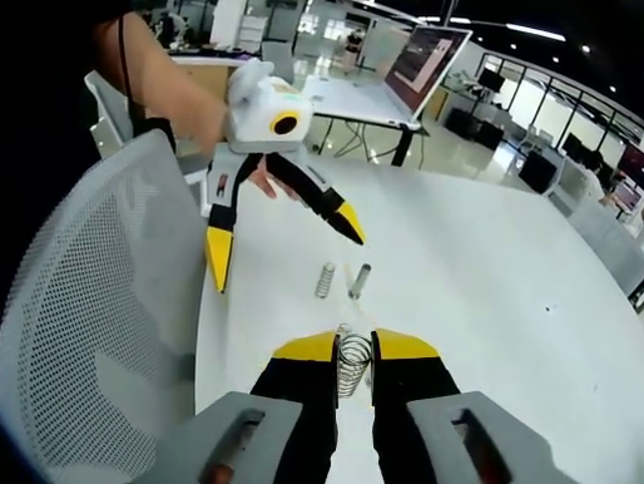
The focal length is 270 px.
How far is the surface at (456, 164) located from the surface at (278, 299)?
3496 millimeters
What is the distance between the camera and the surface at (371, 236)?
442 millimeters
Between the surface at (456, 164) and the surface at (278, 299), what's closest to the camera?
the surface at (278, 299)
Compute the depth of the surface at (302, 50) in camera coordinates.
4371 millimeters
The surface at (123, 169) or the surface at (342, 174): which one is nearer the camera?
the surface at (123, 169)
